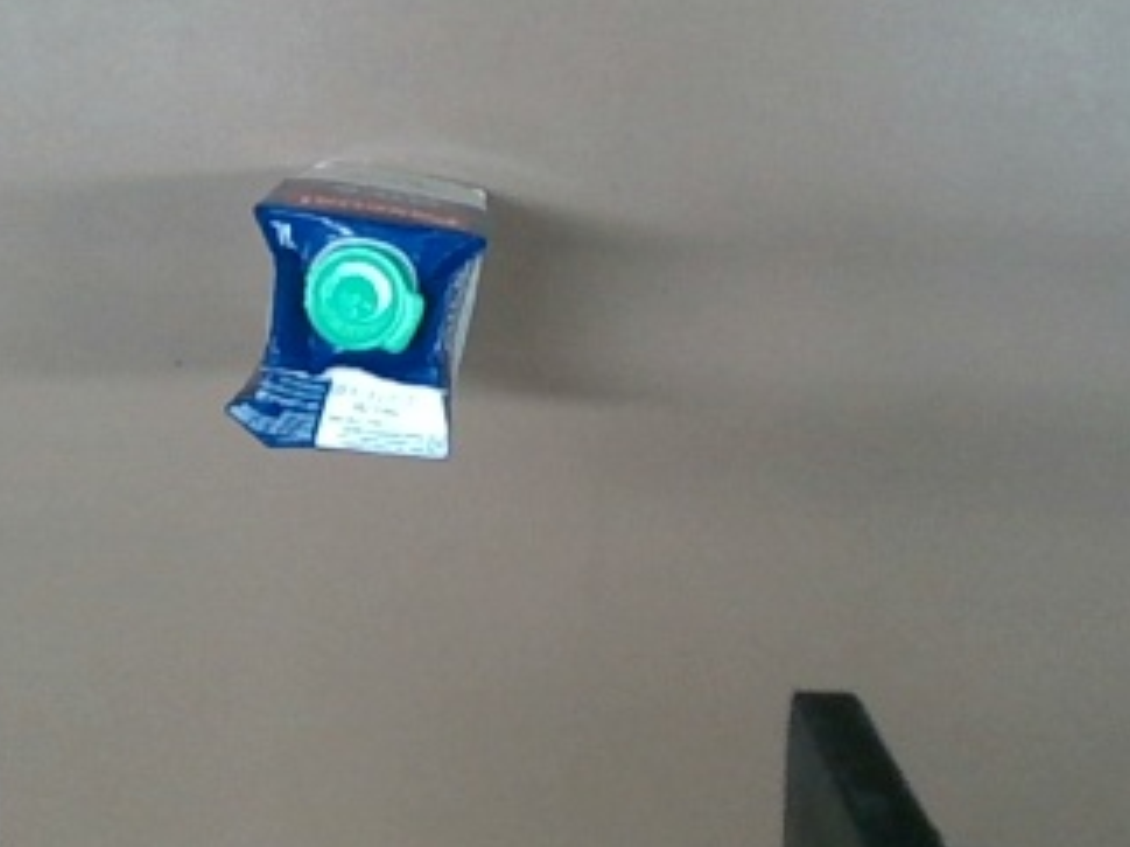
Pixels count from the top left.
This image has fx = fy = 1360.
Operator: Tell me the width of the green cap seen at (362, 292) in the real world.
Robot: Looks like 0.034m.
